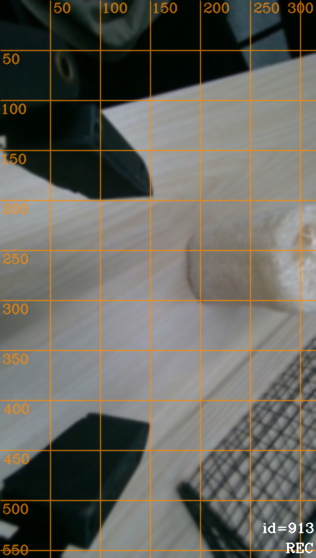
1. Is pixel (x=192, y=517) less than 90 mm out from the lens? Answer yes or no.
No
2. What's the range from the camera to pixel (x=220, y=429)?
215 mm
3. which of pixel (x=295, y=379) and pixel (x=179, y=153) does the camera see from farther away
Pixel (x=295, y=379)
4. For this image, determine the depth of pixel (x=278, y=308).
159 mm
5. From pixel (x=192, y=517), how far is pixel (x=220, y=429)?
60 mm
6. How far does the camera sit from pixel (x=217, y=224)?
196 mm
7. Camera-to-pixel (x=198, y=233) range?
202 mm
